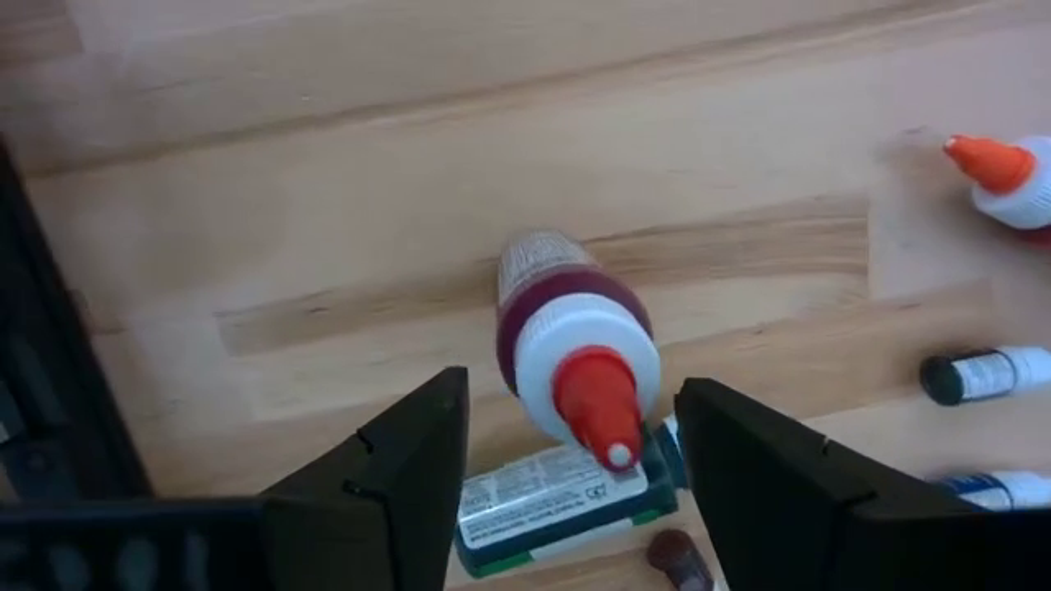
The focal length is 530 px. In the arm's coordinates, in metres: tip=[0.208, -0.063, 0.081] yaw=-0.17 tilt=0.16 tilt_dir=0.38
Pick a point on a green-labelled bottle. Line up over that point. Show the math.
Green-labelled bottle: pixel (550, 496)
Where the gripper would land: (579, 392)
Gap right in the image ≈ 0.002 m
Gap up in the image ≈ -0.060 m
Image right, in the arm's axes = (cos(yaw), sin(yaw)) = (cos(-0.17), sin(-0.17)) = (0.986, -0.169)
Image up, in the arm's axes = (-sin(yaw), cos(yaw)) = (0.169, 0.986)
Move = gap right · image right + gap up · image up = 0.002 · (0.986, -0.169) + (-0.060) · (0.169, 0.986) = (-0.008, -0.059) m
Target = tip + move = (0.208, -0.063) + (-0.008, -0.059) = (0.200, -0.122) m
Length of the move = √((-0.008)² + (-0.059)²) = 0.060 m
Lined up to begin with (within 0.02 m)? 0.060 ≥ 0.02, so no
